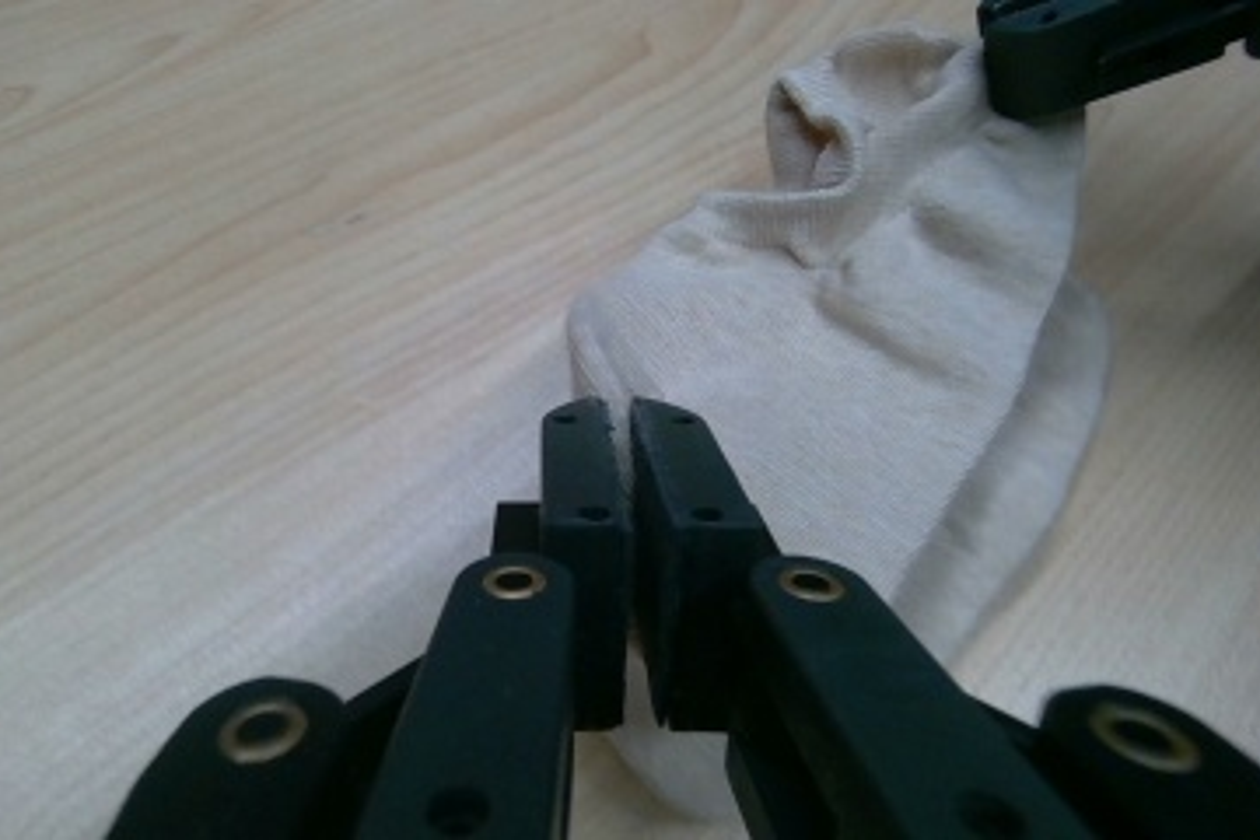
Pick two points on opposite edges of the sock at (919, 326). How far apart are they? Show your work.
True span ≈ 10.4 cm
Opposite edges: (738, 192), (1084, 449)
Apparent span = √((1084 − 738)² + (449 − 192)²) = 431 px
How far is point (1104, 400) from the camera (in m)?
0.193
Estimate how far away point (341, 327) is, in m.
0.193
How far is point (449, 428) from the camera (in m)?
0.178
